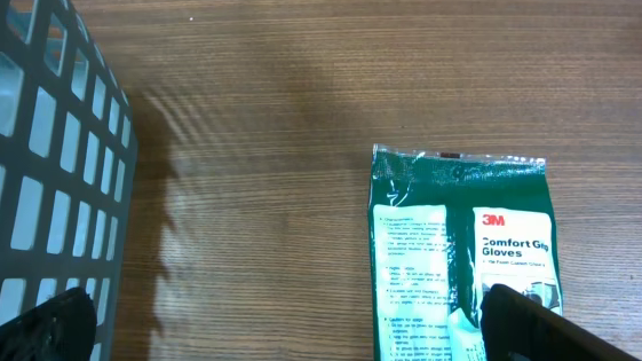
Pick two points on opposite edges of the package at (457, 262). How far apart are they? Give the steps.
Physical span ≈ 13.0 cm
Edge pixels: (371, 263), (557, 261)
Span in pixels = √((557 − 371)² + (263 − 261)²) = 186 px
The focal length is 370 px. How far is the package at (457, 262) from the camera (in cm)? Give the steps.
Depth = focal length × physical span ÷ span in pixels = 370 × 13.0 ÷ 186 = 25.9 cm
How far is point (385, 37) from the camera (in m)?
0.32
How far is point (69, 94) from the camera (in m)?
0.17
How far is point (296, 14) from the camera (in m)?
0.33
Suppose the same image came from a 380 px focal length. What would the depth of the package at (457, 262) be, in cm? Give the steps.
Depth = focal length × physical span ÷ span in pixels = 380 × 13.0 ÷ 186 = 26.6 cm
